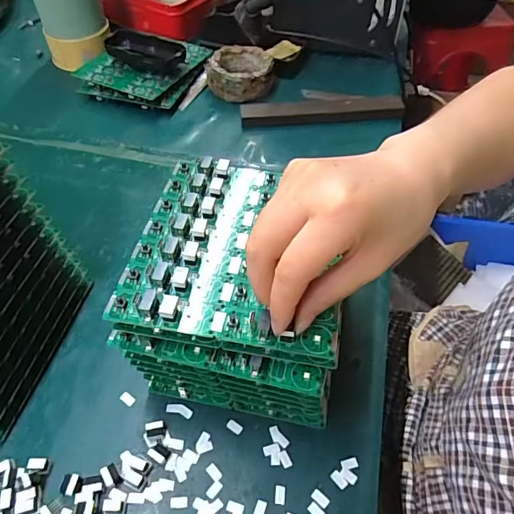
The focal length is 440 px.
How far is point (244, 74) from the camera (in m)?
0.598
